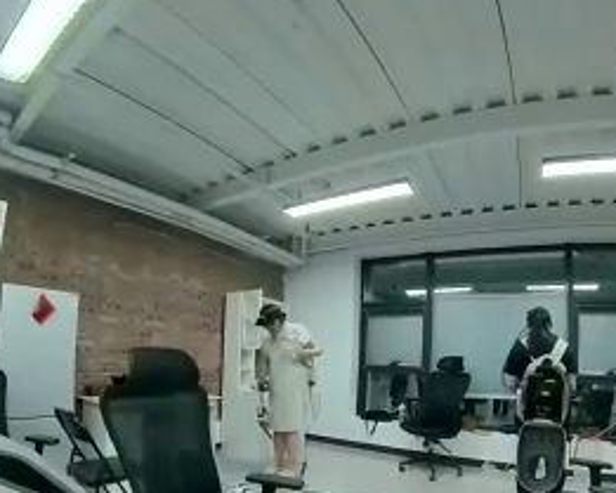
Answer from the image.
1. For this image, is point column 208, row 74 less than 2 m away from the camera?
no
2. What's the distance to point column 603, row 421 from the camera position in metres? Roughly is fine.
3.1 m
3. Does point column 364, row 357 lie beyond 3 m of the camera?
yes
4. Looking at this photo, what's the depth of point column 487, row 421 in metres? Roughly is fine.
3.7 m
